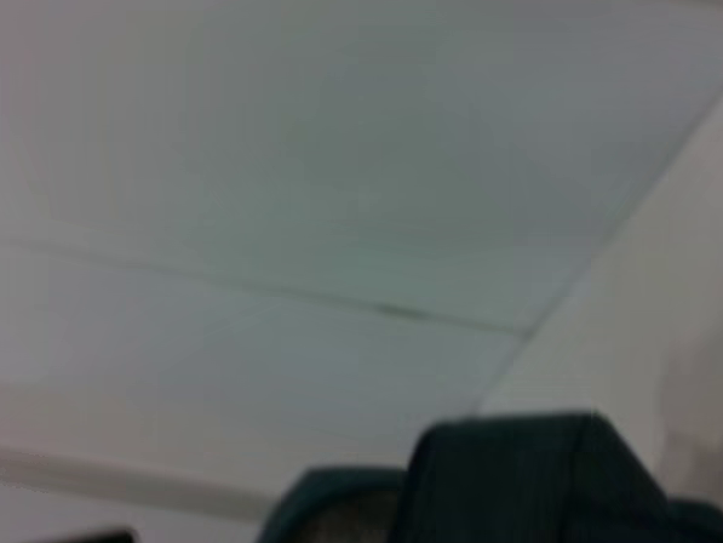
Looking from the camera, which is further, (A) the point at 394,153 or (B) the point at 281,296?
(B) the point at 281,296

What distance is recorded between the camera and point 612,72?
39.5 centimetres

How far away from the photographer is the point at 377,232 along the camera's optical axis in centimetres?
53.6

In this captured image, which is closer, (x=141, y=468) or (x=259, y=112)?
(x=259, y=112)

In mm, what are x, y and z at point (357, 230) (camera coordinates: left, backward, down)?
(3, -539, -30)

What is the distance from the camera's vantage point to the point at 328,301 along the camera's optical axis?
24.84 inches

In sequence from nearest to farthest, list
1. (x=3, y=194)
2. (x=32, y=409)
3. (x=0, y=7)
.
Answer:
(x=0, y=7) < (x=3, y=194) < (x=32, y=409)

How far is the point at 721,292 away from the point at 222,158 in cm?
31.0

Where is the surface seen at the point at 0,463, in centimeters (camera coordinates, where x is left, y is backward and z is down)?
(59.3, -121.9, 31.6)

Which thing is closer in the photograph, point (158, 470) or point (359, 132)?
point (359, 132)

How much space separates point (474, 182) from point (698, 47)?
151mm

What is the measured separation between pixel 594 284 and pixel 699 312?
151mm

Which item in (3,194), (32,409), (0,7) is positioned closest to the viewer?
(0,7)

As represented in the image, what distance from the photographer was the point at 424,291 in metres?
0.60

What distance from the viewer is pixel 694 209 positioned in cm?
41.4

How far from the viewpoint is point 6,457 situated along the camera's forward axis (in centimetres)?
117.1

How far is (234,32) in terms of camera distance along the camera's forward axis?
402mm

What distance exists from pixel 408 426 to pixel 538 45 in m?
0.54

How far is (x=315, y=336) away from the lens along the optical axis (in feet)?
2.26

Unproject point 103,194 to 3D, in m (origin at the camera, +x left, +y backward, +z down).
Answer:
(0.188, -0.541, -0.056)

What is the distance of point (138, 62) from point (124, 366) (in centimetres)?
45.9

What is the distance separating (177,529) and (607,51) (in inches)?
42.42

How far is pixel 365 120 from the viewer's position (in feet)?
1.46
